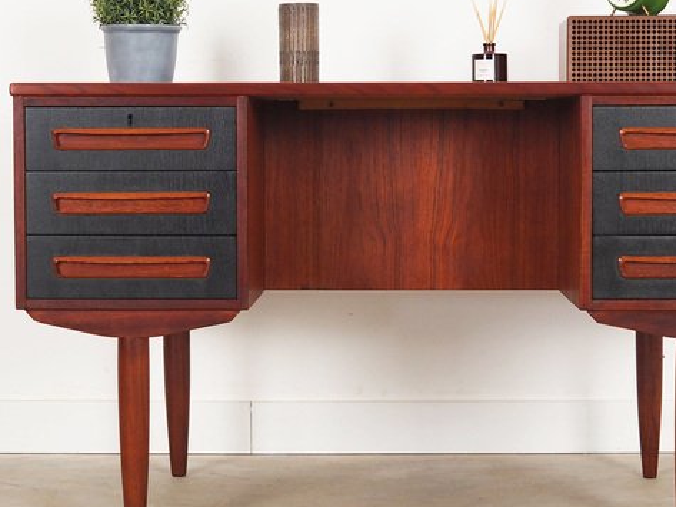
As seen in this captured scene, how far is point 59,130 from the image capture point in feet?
6.90

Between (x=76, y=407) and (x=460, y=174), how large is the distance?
104 centimetres

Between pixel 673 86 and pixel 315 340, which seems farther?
pixel 315 340

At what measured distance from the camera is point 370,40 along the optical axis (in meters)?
2.72

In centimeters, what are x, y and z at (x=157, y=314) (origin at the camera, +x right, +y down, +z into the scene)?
(-31, 11, 211)

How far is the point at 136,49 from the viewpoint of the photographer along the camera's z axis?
7.45 ft

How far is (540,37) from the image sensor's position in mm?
2701

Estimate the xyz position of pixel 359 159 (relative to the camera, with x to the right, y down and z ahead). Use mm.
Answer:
(44, -190, 2461)

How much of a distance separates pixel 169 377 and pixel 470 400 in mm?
680

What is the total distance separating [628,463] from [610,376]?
20 cm

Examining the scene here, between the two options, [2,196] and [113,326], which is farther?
[2,196]

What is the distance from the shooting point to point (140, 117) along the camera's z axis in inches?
82.5

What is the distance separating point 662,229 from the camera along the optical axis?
2.04 meters

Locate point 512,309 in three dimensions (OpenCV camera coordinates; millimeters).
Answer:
(396, 126, 2752)

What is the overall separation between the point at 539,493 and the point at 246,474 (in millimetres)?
625

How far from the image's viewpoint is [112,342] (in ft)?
9.20

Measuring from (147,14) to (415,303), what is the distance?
35.4 inches

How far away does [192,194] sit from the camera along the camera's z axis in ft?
6.88

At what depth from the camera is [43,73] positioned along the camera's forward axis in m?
2.79

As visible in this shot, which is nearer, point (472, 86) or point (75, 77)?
point (472, 86)

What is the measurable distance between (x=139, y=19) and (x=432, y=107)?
591mm
